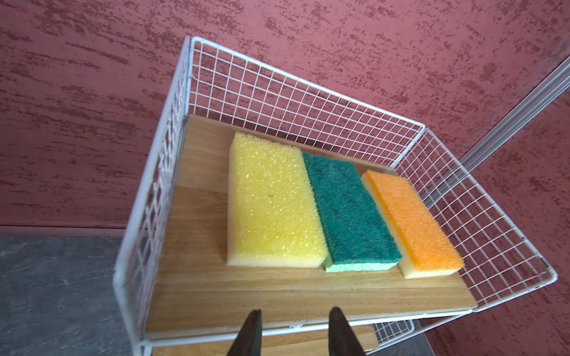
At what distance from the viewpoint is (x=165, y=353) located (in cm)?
24.4

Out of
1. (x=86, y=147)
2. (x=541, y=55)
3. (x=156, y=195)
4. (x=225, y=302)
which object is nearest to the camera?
(x=156, y=195)

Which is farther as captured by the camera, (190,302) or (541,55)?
(541,55)

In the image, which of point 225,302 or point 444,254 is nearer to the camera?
point 225,302

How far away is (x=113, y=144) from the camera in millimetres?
413

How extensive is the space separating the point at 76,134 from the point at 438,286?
0.534 meters

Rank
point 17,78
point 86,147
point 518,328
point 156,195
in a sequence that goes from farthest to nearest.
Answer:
point 518,328 > point 86,147 > point 17,78 > point 156,195

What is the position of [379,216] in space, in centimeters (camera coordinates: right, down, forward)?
(9.0, 3.5, 21.8)

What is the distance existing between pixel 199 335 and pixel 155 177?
0.083 m

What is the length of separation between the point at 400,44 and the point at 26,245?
30.22 inches

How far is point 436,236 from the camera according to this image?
0.235 meters

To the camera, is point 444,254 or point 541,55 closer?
point 444,254

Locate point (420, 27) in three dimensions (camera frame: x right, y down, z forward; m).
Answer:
(0.213, -0.220, 0.367)

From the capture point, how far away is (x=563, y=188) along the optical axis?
483 mm

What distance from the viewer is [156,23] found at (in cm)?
30.6

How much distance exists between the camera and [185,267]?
0.476ft

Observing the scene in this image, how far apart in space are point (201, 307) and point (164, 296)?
0.069 ft

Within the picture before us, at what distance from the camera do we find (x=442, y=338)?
0.670m

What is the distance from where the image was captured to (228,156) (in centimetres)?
22.7

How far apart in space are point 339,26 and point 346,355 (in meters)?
0.380

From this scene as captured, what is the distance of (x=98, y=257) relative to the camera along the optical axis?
0.501m

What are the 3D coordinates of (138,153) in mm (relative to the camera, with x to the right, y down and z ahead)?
(-261, -40, 434)

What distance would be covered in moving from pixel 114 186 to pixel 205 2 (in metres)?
0.369
